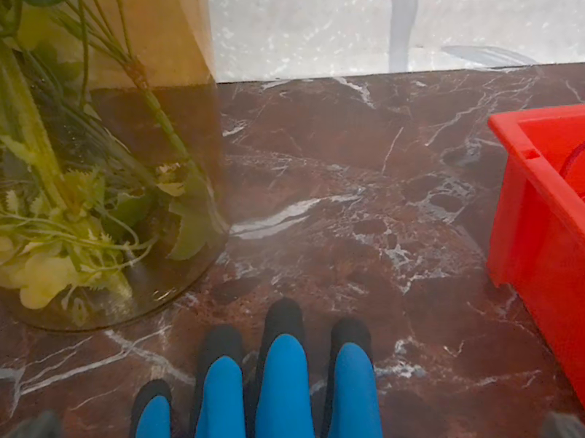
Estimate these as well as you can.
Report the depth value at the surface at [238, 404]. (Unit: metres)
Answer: It's roughly 0.200 metres from the lens.
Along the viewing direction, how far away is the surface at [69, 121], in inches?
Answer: 7.8 inches or so.
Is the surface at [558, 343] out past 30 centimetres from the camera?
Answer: No
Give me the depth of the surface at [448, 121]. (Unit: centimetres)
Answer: 38.1 centimetres, roughly.
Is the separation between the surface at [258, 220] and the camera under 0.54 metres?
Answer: Yes
